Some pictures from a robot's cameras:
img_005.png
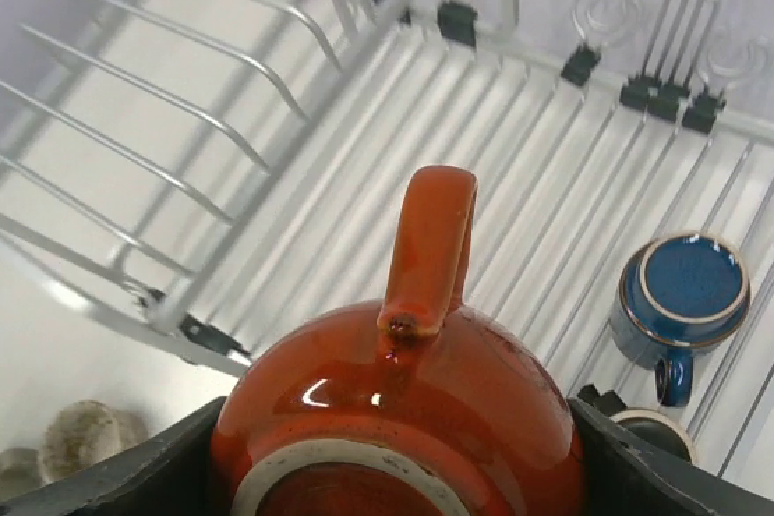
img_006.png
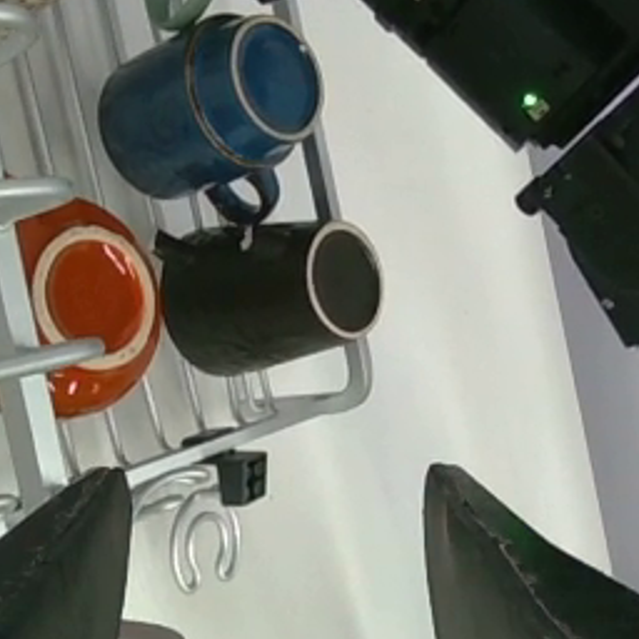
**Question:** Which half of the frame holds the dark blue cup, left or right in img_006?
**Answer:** Left

